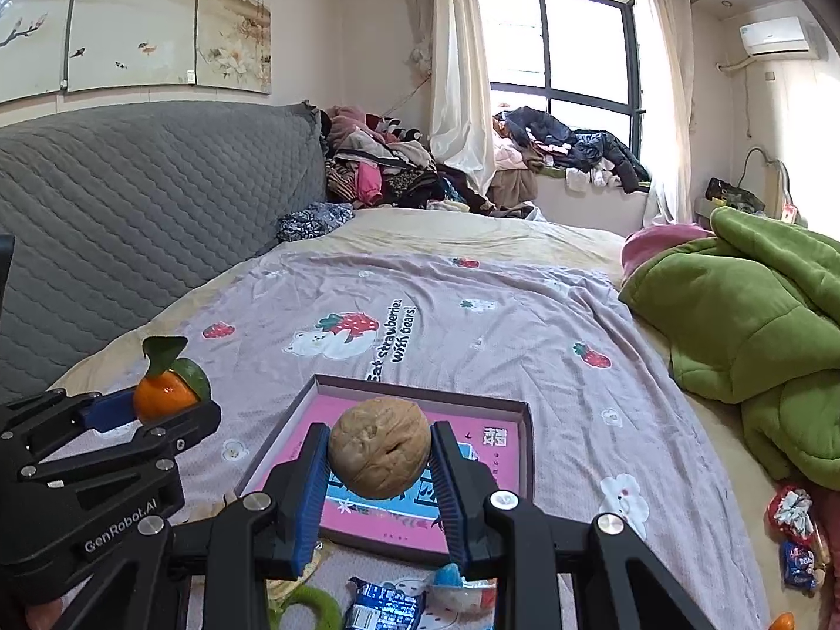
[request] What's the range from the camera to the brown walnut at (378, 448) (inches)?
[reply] Approximately 4.0 inches
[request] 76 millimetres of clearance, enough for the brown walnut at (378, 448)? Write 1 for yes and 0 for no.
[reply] 1
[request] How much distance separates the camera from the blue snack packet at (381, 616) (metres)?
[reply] Approximately 0.224 metres
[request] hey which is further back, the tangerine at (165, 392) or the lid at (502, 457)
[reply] The lid
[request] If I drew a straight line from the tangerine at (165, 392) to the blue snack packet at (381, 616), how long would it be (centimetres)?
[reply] Approximately 23.1 centimetres
